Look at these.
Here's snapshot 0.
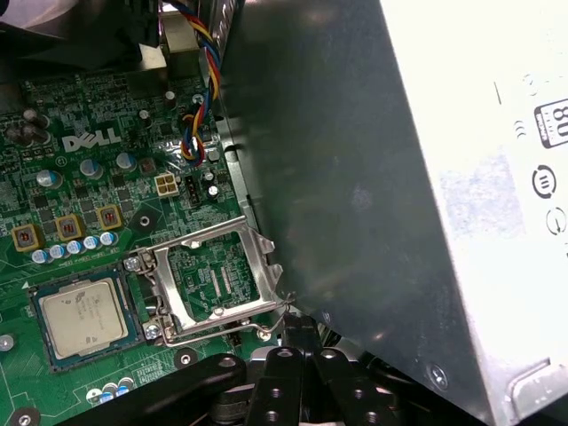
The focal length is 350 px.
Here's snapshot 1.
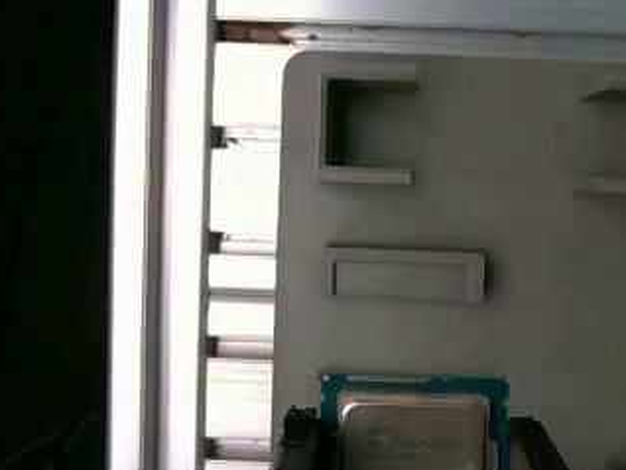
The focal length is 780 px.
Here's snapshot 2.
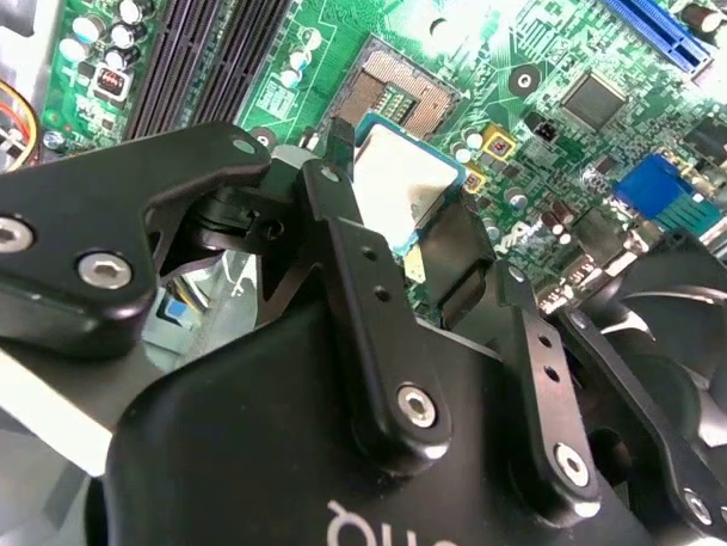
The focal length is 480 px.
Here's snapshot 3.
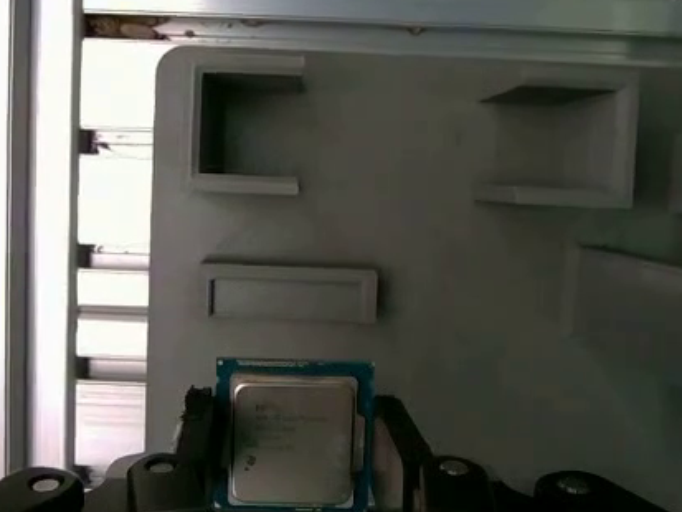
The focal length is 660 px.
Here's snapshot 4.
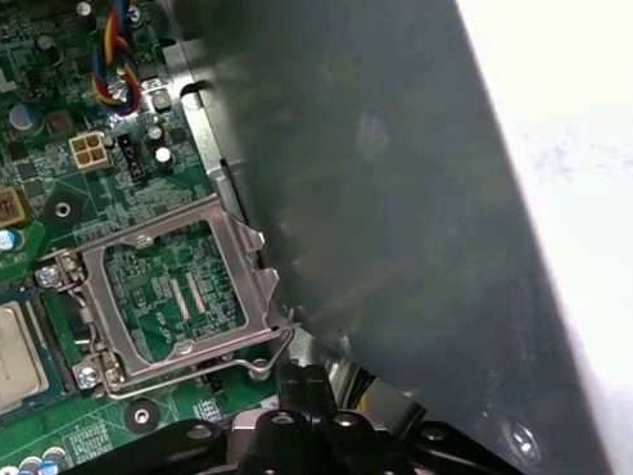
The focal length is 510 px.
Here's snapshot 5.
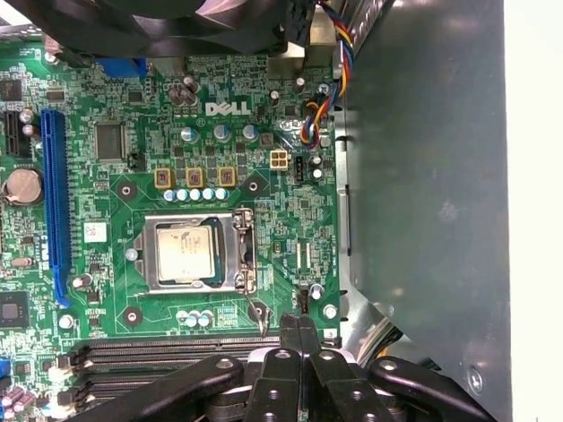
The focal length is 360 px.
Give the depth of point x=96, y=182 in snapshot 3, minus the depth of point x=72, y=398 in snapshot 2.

0.159m

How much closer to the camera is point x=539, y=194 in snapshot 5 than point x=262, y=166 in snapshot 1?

0.225m

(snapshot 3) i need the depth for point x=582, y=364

approx. 0.238m

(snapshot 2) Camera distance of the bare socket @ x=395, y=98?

approx. 0.179m

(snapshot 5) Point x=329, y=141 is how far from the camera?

approx. 0.212m

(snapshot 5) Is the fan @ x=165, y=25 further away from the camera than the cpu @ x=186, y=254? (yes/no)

no

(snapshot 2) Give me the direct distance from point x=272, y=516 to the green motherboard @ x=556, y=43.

approx. 0.181m

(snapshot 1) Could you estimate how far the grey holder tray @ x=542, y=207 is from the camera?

approx. 0.281m

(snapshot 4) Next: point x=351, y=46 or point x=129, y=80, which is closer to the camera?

point x=351, y=46

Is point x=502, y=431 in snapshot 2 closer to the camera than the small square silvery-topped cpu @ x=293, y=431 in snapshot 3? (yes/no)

yes

